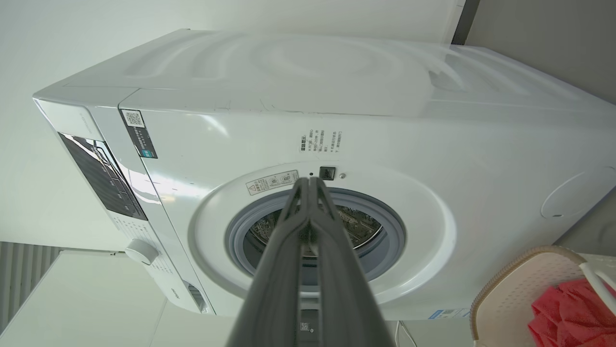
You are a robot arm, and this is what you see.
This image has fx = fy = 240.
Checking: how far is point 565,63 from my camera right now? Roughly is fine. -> 17 in
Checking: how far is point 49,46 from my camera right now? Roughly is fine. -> 27 in
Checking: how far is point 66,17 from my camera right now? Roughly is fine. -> 26 in
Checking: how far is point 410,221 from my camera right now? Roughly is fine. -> 16 in
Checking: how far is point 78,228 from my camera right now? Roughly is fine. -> 48 in
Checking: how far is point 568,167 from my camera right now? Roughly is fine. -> 12 in
